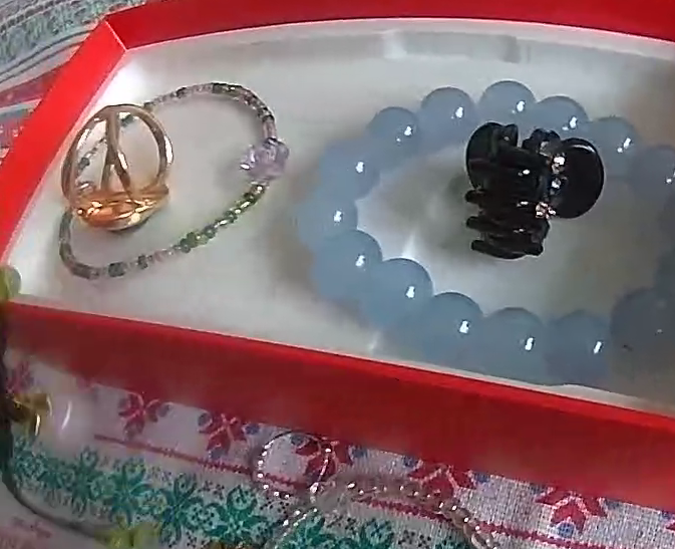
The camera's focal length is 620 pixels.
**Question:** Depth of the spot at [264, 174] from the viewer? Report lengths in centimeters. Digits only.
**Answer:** 14

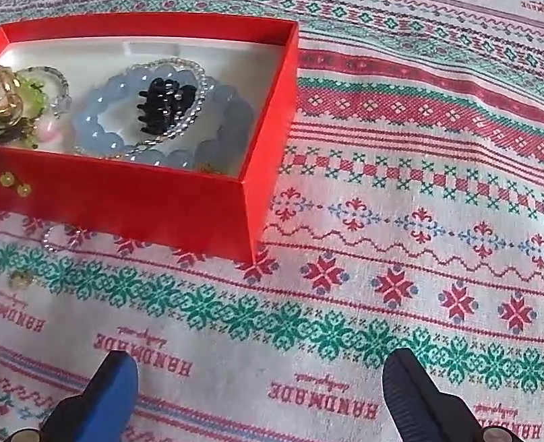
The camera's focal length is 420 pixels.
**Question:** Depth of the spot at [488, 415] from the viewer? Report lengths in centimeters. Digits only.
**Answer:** 13

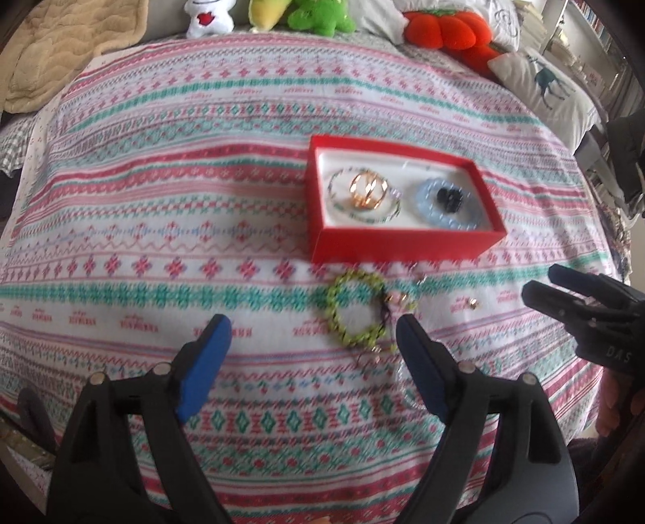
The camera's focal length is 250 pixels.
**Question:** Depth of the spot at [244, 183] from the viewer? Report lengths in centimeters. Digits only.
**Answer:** 22

